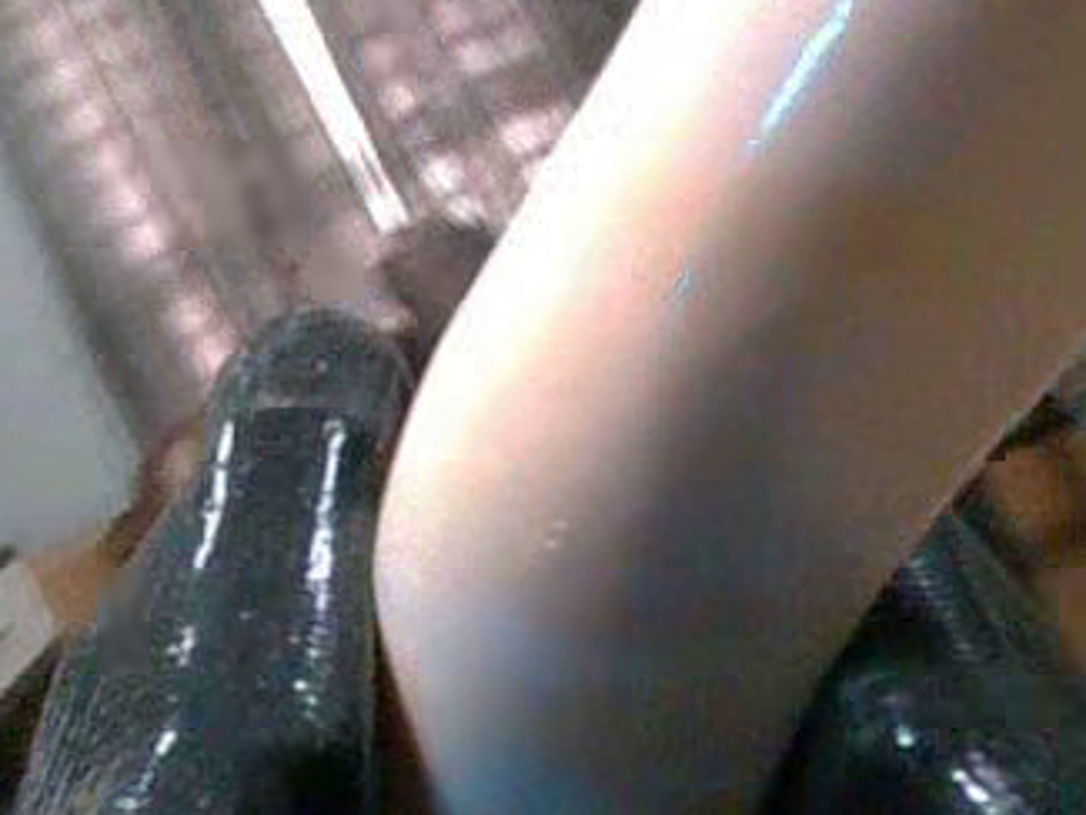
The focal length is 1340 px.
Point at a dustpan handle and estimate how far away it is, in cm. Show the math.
Pixel: (853, 205)
Endpoints: (609, 64), (1041, 390)
Size in the image = sqrt((1041 - 609)^2 + (390 - 64)^2) = 541 px
Physical size ≈ 2.4 cm
Depth = focal length * physical size / size in the image = 1340 * 2.4 / 541 = 5.9 cm
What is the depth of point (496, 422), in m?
0.061
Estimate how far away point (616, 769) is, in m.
0.063
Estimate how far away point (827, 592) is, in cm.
6.1
